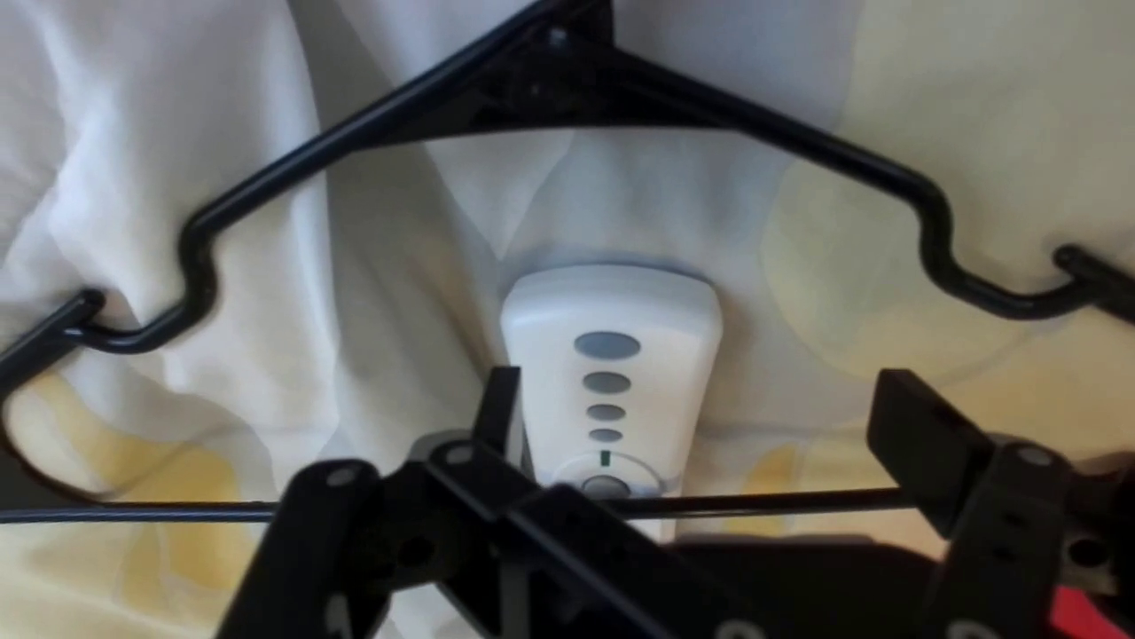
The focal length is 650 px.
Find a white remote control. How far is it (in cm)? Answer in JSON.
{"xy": [612, 355], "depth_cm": 17.5}
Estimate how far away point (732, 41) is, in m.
0.14
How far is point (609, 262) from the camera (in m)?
0.18
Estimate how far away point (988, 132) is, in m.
0.14
